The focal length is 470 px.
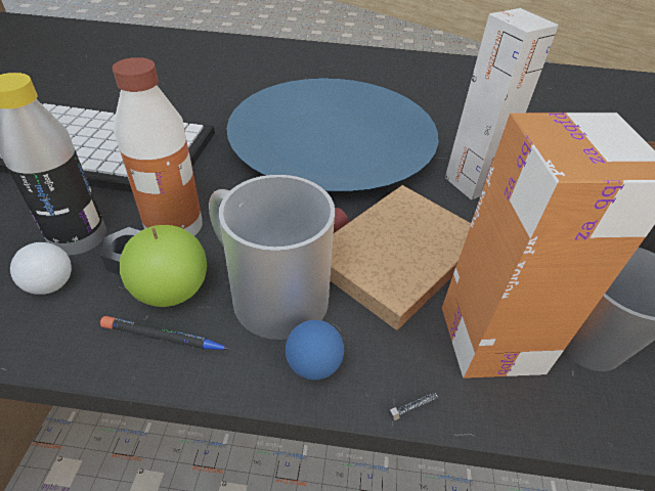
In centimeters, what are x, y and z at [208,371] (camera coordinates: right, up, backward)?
(-8.9, -9.4, -35.0)

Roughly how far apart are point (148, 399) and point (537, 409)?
0.916ft

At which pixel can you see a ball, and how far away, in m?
(314, 350), 0.321 m

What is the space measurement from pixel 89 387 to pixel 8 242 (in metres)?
0.189

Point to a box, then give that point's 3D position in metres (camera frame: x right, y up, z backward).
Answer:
(548, 238), at (0.119, 0.004, -0.252)

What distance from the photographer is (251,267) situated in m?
0.317

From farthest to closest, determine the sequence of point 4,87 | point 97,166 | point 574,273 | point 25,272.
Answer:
1. point 97,166
2. point 25,272
3. point 4,87
4. point 574,273

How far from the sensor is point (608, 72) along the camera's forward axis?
2.496 ft

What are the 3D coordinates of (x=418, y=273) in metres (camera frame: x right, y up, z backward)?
(0.078, -0.024, -0.402)

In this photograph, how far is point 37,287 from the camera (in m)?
0.372

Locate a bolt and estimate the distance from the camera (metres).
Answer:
(409, 406), 0.331 metres

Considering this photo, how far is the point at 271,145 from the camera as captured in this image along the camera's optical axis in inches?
21.99

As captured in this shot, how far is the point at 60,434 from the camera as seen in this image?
1.077m

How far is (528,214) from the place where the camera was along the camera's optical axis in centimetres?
25.2

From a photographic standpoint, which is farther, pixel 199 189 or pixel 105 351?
pixel 199 189

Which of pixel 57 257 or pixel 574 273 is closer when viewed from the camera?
pixel 574 273

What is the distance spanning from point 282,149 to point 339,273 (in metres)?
0.216

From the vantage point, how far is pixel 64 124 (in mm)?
554

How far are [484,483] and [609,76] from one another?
0.856 m

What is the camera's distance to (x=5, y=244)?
432 mm

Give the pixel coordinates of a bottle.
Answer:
(47,169)
